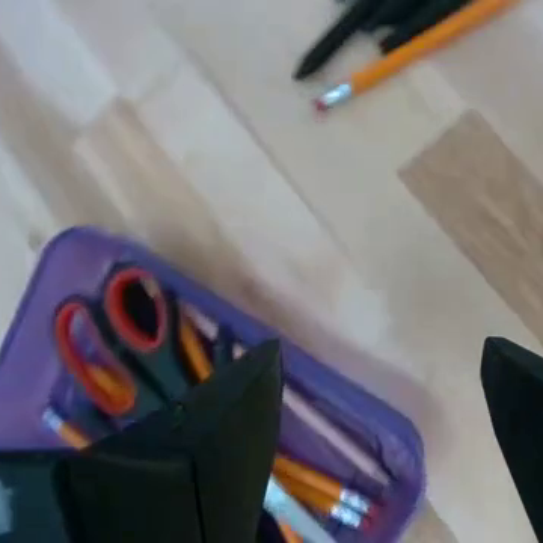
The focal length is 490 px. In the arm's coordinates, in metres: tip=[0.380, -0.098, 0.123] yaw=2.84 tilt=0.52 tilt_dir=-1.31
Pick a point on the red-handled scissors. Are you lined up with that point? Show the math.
Red-handled scissors: pixel (130, 371)
Spot straight below the gripper: (443, 338)
Gap right in the picture ~ -0.152 m
Gap up in the picture ~ -0.018 m
Picture right, in the arm's axes = (cos(yaw), sin(yaw)) = (cos(2.84), sin(2.84)) = (-0.955, 0.297)
Picture up, in the arm's axes = (-sin(yaw), cos(yaw)) = (-0.297, -0.955)
Move = gap right * picture right + gap up * picture up = -0.152 * (-0.955, 0.297) + (-0.018) * (-0.297, -0.955) = (0.151, -0.028) m
New position = tip + move = (0.380, -0.098) + (0.151, -0.028) = (0.531, -0.126) m
Distance to move = sqrt(0.151**2 + (-0.028)**2) = 0.154 m
Lined up (within 0.02 m)? 0.154 >= 0.02, so no
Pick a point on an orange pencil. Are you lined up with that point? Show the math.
Orange pencil: pixel (438, 39)
Spot straight below the gripper: (443, 338)
Gap right in the picture ~ 0.002 m
Gap up in the picture ~ 0.140 m
Picture right, in the arm's axes = (cos(yaw), sin(yaw)) = (cos(2.84), sin(2.84)) = (-0.955, 0.297)
Picture up, in the arm's axes = (-sin(yaw), cos(yaw)) = (-0.297, -0.955)
Move = gap right * picture right + gap up * picture up = 0.002 * (-0.955, 0.297) + 0.140 * (-0.297, -0.955) = (-0.043, -0.133) m
New position = tip + move = (0.380, -0.098) + (-0.043, -0.133) = (0.337, -0.231) m
Distance to move = sqrt((-0.043)**2 + (-0.133)**2) = 0.140 m
Lined up (within 0.02 m)? 0.140 >= 0.02, so no
